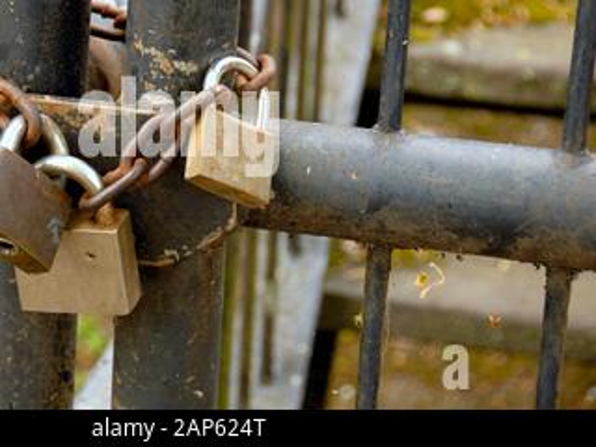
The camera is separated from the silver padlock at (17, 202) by 99.5 cm.
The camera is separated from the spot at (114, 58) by 109.9 cm.
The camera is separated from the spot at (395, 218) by 104.9 cm.
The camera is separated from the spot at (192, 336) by 107.8 cm.
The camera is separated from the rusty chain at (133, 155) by 101.1 cm.
